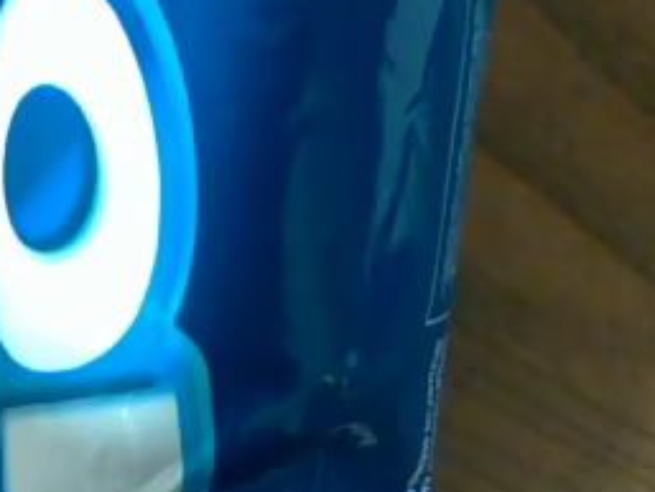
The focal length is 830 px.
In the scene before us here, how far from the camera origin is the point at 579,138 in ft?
0.352

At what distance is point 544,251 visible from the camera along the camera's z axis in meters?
0.108

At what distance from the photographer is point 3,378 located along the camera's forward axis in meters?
0.061

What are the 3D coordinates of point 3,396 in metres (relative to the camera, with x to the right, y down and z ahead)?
(-0.025, 0.012, 0.061)

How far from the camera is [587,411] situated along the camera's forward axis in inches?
4.40

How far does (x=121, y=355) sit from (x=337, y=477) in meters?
0.019

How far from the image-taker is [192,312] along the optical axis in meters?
0.058

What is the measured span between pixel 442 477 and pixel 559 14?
0.059m

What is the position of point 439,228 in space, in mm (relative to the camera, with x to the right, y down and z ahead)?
(8, -1, 67)

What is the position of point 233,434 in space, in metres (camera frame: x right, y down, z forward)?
(-0.007, 0.014, 0.060)

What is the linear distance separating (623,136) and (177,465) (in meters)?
0.074

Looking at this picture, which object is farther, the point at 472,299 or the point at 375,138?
the point at 472,299

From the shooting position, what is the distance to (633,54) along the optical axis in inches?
4.23

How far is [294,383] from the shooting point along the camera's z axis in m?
0.061

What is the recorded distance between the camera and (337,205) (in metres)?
0.061

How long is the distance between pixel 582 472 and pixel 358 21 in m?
0.076

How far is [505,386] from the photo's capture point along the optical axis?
10.9 centimetres

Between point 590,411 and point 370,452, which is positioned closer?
point 370,452

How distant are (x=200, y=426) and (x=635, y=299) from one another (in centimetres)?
7.1

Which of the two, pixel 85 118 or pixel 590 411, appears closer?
pixel 85 118

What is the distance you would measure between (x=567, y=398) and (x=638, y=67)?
0.042 m
